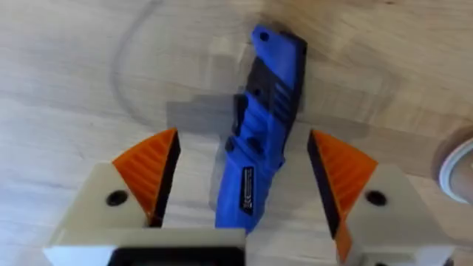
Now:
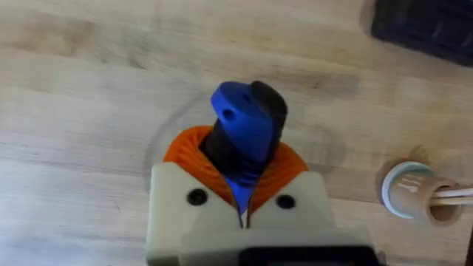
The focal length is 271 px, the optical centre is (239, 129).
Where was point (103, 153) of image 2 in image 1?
[48, 80]
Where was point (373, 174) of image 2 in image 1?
[436, 142]
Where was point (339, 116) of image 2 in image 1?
[416, 55]
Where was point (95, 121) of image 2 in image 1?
[27, 29]
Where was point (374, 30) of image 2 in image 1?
out of view
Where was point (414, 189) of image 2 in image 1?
out of view
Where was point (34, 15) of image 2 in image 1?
out of view
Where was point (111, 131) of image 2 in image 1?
[56, 47]
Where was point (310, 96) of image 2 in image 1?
[379, 17]
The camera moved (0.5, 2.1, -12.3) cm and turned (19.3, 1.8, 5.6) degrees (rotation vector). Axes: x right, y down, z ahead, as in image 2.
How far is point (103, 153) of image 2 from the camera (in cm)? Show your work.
Match in image 1: (48, 80)
Lens distortion: small
Corrected for the turn = (48, 80) rotated by (-19.3, -1.8, -5.6) degrees = (34, 192)
Disparity in x = 34 − 103 = -69 px
Pixels from centre = 34 − 239 = -205 px
Depth = (focal length × move right − pixels from centre × move ahead) / disparity = (271 × 0.5 − (-205) × (-12.3)) / (-69) = (135.5 − 2521.5) / (-69) = -2386 / (-69) = 34.6 cm
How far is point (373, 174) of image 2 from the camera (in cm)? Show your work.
Match in image 1: (436, 142)
Lens distortion: small
Corrected for the turn = (436, 142) rotated by (-19.3, -1.8, -5.6) degrees = (440, 217)
Disparity in x = 440 − 373 = 67 px
Pixels from centre = 440 − 239 = 201 px
Depth = (focal length × move right − pixels from centre × move ahead) / disparity = (271 × 0.5 − 201 × (-12.3)) / 67 = (135.5 − (-2472.3)) / 67 = 2607.8 / 67 = 38.9 cm
